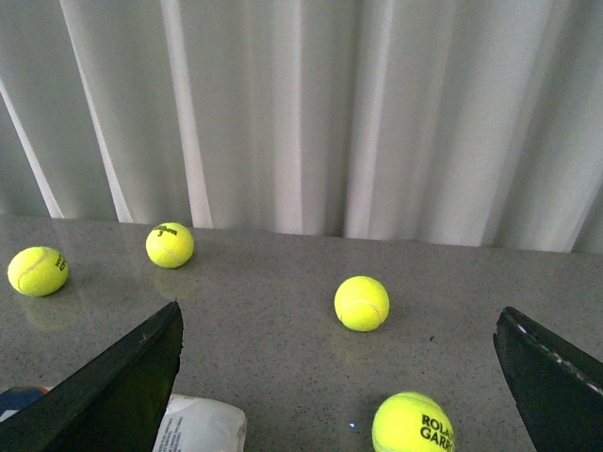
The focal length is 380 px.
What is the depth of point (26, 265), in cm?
48.8
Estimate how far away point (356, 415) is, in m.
0.372
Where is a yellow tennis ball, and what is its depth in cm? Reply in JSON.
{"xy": [411, 423], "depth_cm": 29.8}
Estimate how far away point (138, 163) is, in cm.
64.3
